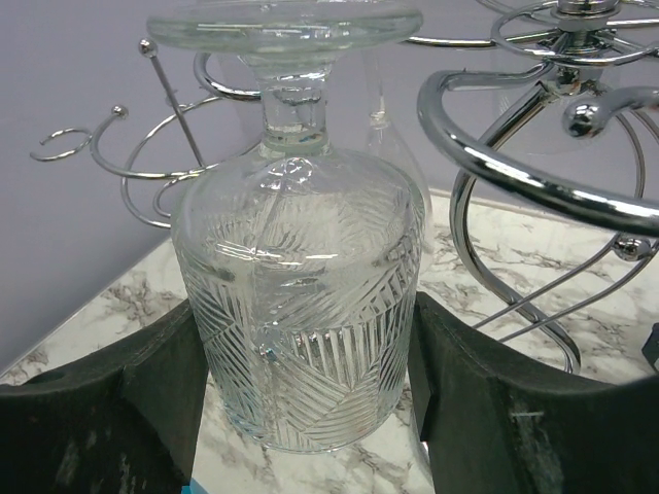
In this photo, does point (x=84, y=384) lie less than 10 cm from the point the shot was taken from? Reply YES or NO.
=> YES.
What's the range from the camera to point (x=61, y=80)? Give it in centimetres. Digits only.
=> 51.5
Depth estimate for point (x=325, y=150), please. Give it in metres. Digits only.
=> 0.096
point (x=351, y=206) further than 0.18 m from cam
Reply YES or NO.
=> NO.
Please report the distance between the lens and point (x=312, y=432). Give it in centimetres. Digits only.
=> 11.2
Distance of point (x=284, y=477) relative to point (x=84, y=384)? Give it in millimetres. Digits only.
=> 330
